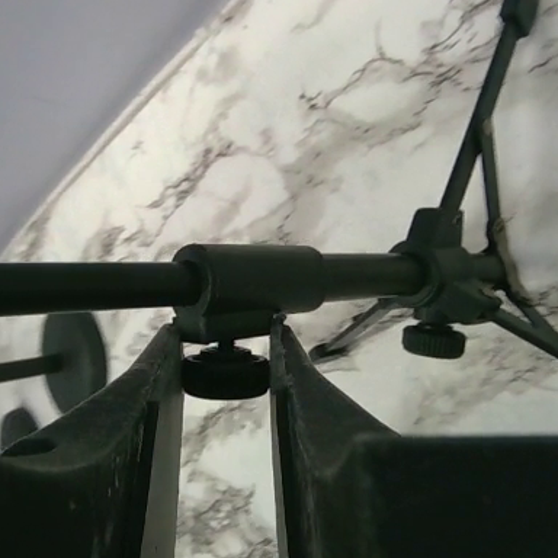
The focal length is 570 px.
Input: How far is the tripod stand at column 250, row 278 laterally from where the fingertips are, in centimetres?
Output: 0.5 cm to the right
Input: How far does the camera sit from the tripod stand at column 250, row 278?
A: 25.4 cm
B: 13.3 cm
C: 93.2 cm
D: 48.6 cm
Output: B: 13.3 cm
